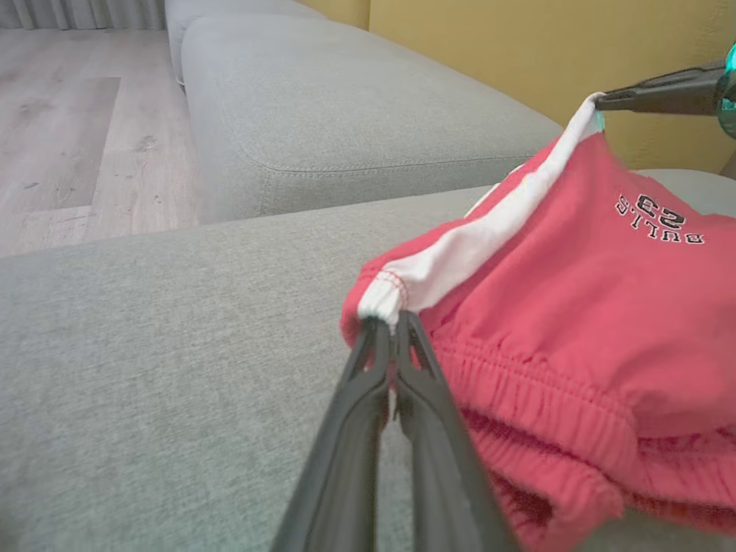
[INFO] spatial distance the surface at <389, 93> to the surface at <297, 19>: 70.9 cm.
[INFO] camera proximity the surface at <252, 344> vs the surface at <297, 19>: The surface at <252, 344>.
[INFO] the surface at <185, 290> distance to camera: 18.7 cm.
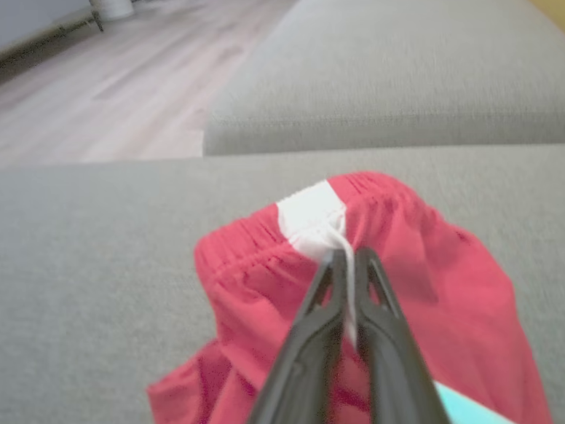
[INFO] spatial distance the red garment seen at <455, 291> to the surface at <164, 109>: 148.2 cm.
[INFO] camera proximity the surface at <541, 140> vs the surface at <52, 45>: The surface at <541, 140>.
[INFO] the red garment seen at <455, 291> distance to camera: 10.9 cm.
